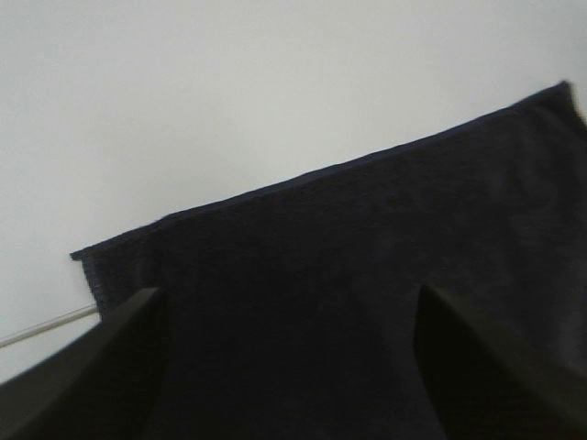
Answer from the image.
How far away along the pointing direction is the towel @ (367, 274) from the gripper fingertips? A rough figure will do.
To be level with the towel @ (367, 274), the gripper must still advance 4 inches.

